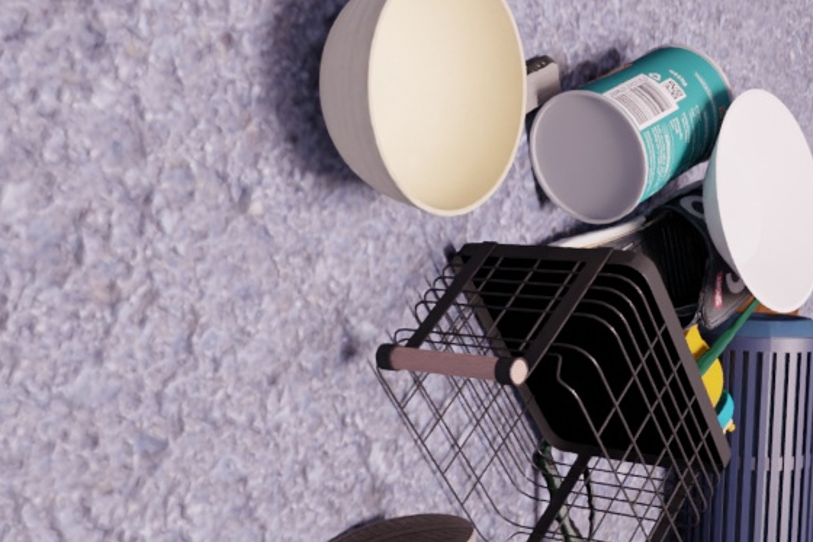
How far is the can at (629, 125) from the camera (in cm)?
102.0
